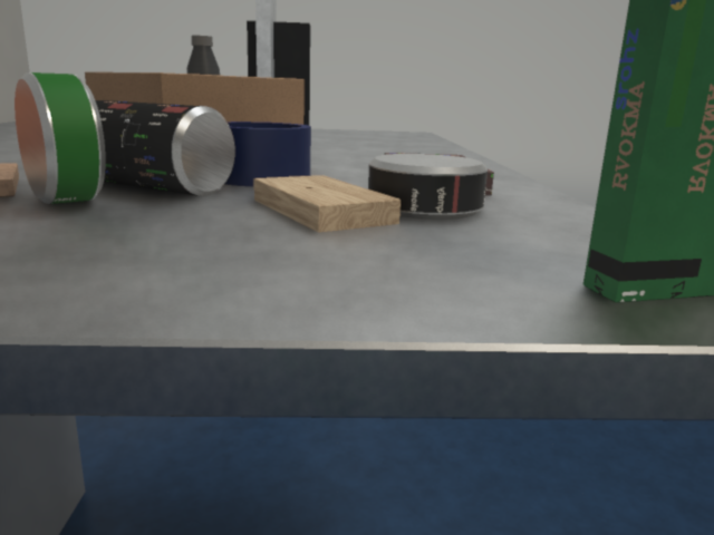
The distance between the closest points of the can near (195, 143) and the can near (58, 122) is 1.3 cm.
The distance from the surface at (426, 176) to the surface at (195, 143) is 16.9 cm.
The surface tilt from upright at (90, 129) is 13 deg.
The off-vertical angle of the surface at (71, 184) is 37 deg.
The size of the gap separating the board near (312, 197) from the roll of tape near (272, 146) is 5.0 cm.
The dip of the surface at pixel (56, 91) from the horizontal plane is 42 deg.
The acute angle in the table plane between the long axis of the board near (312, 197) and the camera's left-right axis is 60 deg.
